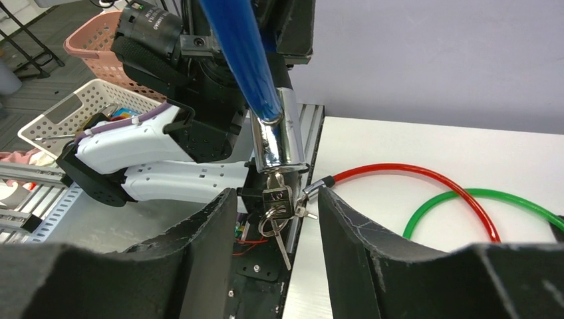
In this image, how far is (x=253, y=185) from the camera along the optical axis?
1.291ft

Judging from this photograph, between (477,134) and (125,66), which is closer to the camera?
(125,66)

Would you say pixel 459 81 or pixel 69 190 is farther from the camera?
pixel 69 190

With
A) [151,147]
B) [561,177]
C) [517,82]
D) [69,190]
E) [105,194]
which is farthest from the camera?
[69,190]

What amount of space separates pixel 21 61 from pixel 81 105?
2.925m

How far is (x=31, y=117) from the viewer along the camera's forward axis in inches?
85.51

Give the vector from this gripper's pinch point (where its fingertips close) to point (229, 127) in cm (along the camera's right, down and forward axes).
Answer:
(-4.9, -4.9, 13.2)

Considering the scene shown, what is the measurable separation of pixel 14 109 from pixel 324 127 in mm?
2755

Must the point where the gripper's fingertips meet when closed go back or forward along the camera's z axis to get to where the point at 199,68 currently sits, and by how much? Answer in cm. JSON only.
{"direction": "forward", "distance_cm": 9.6}

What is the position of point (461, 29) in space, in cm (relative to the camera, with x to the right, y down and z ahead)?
(30.5, -22.1, 48.0)

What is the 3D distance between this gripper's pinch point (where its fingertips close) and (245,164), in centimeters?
27.0

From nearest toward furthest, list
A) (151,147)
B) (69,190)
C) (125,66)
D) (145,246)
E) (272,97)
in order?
1. (145,246)
2. (272,97)
3. (125,66)
4. (151,147)
5. (69,190)

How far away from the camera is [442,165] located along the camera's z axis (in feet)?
1.765

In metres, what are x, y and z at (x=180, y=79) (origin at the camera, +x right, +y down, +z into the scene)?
(-0.086, -0.070, 0.248)

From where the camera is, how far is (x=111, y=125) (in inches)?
14.64

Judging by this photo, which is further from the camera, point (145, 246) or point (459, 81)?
point (459, 81)

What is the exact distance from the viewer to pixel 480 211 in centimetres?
45.6

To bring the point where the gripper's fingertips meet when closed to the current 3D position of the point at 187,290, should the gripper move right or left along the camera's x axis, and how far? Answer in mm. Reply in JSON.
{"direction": "left", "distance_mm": 19}

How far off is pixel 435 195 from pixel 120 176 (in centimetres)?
51.9

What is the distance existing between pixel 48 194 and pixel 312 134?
1.903 feet

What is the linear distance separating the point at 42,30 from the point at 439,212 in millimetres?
4234

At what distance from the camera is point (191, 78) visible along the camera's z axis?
0.814 ft

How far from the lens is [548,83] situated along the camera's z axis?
0.514m

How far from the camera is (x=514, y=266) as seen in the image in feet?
0.107

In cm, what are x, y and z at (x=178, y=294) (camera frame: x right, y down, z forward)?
(-2.1, 2.8, 6.0)

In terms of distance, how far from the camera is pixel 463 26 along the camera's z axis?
47.6cm

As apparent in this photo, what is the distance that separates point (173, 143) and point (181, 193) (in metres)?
0.133
